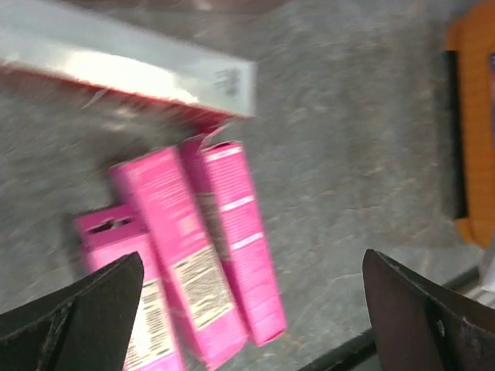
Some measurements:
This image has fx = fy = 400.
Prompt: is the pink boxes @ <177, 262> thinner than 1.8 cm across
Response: Nope.

